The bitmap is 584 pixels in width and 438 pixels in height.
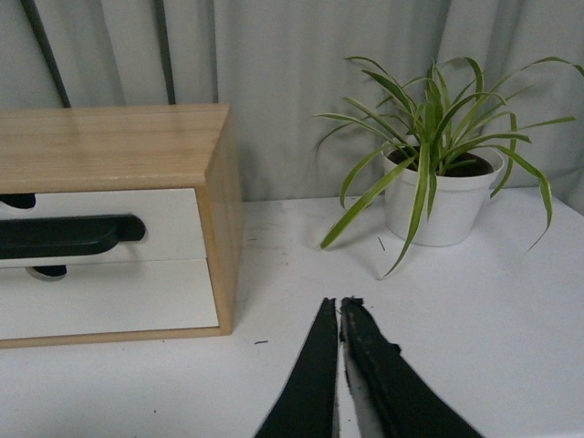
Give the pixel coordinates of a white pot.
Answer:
[438, 195]

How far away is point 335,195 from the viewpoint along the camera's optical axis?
0.725 metres

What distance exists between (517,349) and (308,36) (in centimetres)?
50.7

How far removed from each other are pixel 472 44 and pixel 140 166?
1.704 feet

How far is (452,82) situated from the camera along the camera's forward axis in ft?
1.911

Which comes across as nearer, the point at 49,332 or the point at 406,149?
the point at 49,332

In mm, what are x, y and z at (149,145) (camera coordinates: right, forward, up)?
(-153, 388, 84)

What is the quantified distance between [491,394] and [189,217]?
347mm

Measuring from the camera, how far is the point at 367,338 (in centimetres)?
8.0

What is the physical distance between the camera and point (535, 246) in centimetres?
57.7

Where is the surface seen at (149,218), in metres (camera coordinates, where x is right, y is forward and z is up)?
(-0.133, 0.337, 0.005)

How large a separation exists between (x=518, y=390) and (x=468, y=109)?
397 mm

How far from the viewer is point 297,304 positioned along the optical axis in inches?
18.92

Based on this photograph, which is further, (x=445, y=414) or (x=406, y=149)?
(x=406, y=149)

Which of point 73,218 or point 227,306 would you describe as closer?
point 73,218

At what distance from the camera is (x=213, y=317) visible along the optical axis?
0.415 m

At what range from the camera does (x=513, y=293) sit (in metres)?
0.488

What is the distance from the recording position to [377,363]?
0.072 m
